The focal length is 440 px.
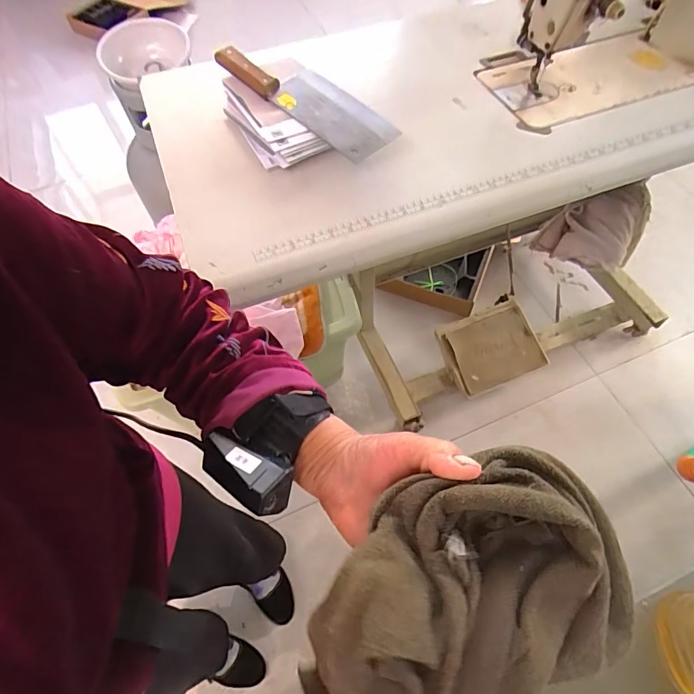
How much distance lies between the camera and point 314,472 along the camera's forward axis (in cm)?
30.5

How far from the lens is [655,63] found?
28.21 inches

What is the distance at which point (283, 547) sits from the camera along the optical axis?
3.404 feet

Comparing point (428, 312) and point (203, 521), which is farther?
point (428, 312)

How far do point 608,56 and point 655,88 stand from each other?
0.12 metres

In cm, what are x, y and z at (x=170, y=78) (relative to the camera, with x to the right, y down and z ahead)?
(-29.6, -45.0, 73.7)

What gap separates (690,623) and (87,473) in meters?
0.77

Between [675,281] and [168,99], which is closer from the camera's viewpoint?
[168,99]

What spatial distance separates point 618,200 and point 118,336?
2.814 ft

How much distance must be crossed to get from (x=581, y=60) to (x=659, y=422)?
0.99 m

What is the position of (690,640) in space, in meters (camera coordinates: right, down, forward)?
(0.459, 0.392, 0.587)

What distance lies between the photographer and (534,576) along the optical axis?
207 mm

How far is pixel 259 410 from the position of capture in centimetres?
30.7

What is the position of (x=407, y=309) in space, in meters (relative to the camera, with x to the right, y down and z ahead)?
(0.205, -0.127, 1.486)

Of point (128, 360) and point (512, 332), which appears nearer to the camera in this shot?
point (128, 360)

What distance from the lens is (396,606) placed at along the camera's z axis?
0.19m

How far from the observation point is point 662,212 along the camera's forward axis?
1409mm

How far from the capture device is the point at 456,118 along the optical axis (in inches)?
28.26

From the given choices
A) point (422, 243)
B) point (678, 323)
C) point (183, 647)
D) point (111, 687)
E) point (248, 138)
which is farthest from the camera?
point (678, 323)

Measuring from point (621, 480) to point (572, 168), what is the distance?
0.95 metres

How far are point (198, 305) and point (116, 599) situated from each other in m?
0.20

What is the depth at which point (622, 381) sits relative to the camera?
4.343 ft

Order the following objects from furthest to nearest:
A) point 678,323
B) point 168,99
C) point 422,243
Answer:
1. point 678,323
2. point 168,99
3. point 422,243
